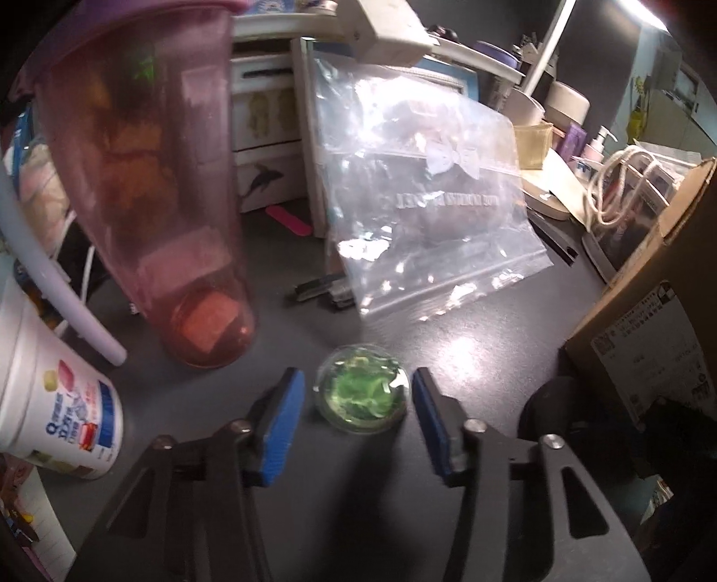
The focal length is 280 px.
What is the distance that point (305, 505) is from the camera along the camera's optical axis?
9.4 cm

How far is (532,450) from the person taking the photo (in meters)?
0.07

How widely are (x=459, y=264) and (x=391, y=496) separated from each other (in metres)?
0.15

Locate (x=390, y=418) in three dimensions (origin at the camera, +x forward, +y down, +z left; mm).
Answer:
(122, 55, -15)

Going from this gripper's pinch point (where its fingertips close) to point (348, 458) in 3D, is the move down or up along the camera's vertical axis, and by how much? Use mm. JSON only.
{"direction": "down", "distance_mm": 36}

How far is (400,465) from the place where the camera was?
4.35 inches

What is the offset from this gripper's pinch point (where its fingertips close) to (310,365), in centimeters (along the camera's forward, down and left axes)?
(0.5, -0.3, 2.4)

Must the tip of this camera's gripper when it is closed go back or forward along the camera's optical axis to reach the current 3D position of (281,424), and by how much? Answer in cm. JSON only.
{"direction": "back", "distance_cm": 4.5}

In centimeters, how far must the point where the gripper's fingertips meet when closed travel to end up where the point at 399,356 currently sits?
2.8

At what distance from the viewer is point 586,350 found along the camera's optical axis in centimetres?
14.1

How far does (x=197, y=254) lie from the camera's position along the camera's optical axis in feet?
0.26

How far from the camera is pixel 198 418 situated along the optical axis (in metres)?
0.11

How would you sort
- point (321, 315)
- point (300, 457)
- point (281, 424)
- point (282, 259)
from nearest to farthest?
point (281, 424), point (300, 457), point (321, 315), point (282, 259)

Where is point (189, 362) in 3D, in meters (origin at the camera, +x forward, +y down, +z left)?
(0.120, 0.031, 0.086)

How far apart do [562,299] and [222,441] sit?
0.26 meters

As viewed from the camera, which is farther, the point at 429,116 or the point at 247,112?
the point at 429,116

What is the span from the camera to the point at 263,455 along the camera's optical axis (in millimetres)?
67

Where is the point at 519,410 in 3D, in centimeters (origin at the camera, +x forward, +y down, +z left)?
(13.2, 6.4, -9.5)

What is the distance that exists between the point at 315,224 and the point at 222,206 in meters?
0.11

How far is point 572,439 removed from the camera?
0.10m

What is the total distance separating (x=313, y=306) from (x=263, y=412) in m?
0.08

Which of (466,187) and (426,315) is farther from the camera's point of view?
(466,187)

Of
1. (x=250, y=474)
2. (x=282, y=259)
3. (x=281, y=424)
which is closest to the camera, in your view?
(x=250, y=474)

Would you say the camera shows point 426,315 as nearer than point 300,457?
No

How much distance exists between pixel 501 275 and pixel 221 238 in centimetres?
19.2

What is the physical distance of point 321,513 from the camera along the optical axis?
3.64 inches

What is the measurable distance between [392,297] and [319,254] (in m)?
0.06
